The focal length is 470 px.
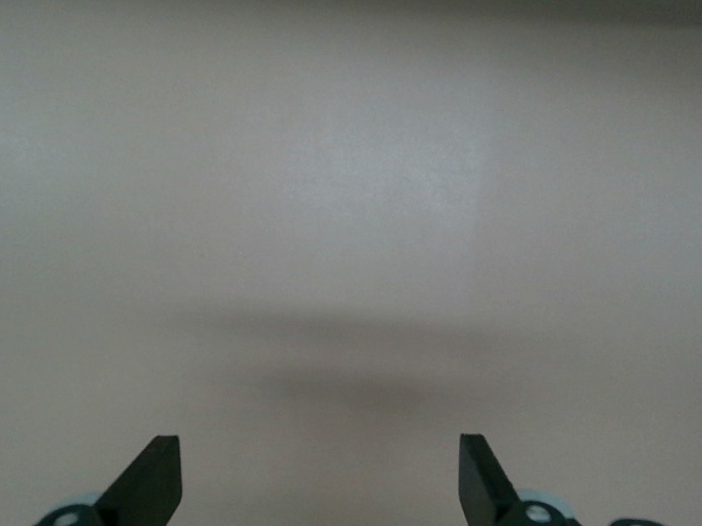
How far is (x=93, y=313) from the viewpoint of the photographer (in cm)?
57.2

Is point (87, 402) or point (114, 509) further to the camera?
point (87, 402)

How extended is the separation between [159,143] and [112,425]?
35.0 cm

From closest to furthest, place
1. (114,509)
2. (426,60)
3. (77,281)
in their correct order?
(114,509) → (426,60) → (77,281)

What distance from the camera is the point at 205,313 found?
565mm

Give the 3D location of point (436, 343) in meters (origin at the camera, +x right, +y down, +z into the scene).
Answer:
(0.100, 0.095, 0.555)

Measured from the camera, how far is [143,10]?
54.0cm

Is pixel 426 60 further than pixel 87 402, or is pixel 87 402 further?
pixel 87 402

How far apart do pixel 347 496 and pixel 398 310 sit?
0.239m

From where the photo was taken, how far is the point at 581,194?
21.02 inches

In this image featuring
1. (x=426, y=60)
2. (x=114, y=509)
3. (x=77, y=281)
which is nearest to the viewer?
(x=114, y=509)

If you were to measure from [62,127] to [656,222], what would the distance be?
69.7 cm

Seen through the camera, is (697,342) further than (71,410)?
No

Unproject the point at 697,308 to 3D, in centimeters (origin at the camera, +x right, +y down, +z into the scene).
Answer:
(39.8, 5.2, 53.8)

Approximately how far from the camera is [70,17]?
0.545 metres

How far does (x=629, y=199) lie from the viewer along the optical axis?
53.2 centimetres

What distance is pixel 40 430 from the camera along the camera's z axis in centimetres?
58.7

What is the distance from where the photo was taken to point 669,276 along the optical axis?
1.761ft

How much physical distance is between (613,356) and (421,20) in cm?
44.4

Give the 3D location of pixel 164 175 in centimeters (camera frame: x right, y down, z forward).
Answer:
(-21.9, -10.3, 55.4)

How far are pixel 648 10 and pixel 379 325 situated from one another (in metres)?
0.459

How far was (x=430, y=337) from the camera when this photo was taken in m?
0.555

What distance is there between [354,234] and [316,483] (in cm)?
30.8
